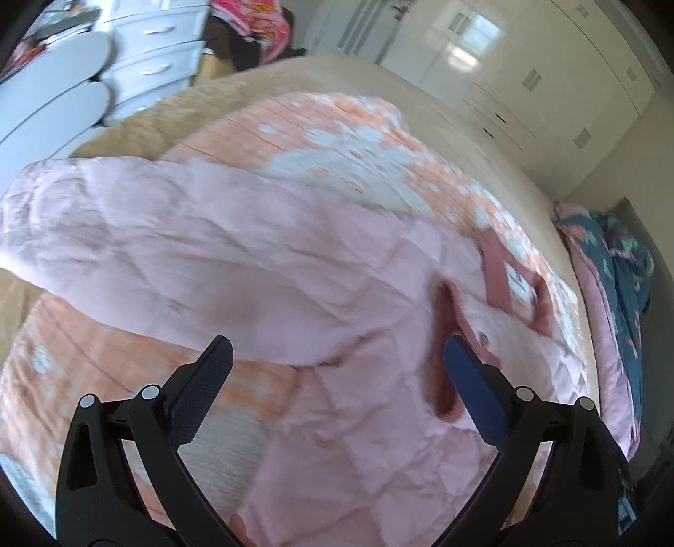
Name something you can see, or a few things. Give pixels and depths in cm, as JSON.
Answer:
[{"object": "snap button", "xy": [484, 338], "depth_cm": 21.4}]

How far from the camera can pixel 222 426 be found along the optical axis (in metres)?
0.147

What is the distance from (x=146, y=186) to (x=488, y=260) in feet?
1.401

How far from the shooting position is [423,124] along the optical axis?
0.698m

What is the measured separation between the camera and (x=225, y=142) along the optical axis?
283mm

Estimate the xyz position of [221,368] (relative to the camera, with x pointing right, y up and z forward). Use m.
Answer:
(-0.046, -0.040, 0.091)

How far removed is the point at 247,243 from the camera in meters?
0.193

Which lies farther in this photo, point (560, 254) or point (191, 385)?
point (560, 254)

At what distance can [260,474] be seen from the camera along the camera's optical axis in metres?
0.128

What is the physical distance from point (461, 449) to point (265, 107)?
0.530 m

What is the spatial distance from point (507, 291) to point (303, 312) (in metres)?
0.314

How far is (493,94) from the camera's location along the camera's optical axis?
1614mm

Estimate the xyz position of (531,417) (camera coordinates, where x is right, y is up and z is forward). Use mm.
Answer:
(56, -43, 49)

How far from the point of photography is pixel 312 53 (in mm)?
2255

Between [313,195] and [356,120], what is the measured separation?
0.306 meters

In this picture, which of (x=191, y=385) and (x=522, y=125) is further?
(x=522, y=125)

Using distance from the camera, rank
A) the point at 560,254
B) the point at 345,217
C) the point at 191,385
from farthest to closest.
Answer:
the point at 560,254
the point at 345,217
the point at 191,385

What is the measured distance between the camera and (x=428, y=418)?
185 mm
